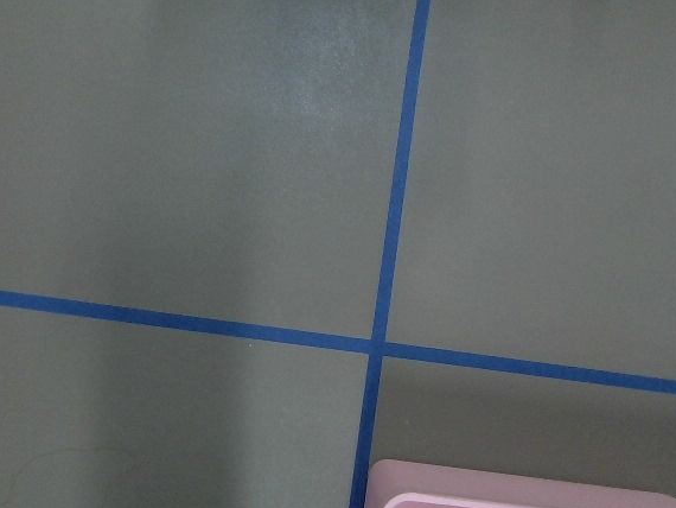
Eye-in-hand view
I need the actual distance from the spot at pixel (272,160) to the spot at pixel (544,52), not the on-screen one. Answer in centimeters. 22.2
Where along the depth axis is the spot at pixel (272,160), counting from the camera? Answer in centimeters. 39.4
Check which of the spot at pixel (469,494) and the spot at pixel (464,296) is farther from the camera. spot at pixel (464,296)
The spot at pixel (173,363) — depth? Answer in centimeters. 37.6
